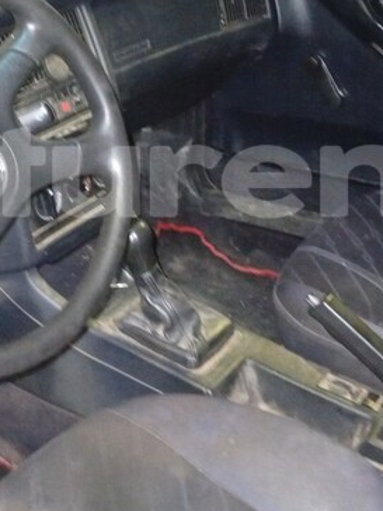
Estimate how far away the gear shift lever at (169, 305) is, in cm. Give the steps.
Edge pixels: (130, 231), (220, 342)
Actual size ≈ 20.1 cm
Size in pixels = √((220 - 130)² + (342 - 231)²) = 143 px
Focal length ≈ 870 px
Depth = focal length · actual size / size in pixels = 870 · 20.1 / 143 = 122.3 cm
